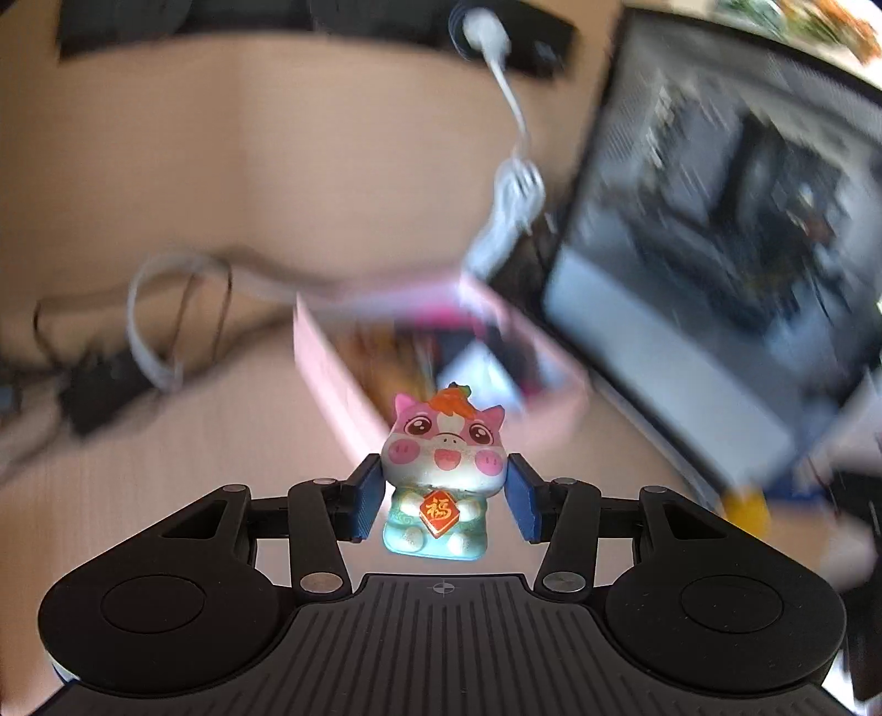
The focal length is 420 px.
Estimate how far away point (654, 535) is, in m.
0.072
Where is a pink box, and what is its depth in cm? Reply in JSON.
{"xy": [549, 416], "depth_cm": 33.7}
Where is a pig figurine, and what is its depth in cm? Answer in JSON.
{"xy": [442, 456], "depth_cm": 13.1}
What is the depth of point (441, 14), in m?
0.267
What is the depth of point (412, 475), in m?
0.129
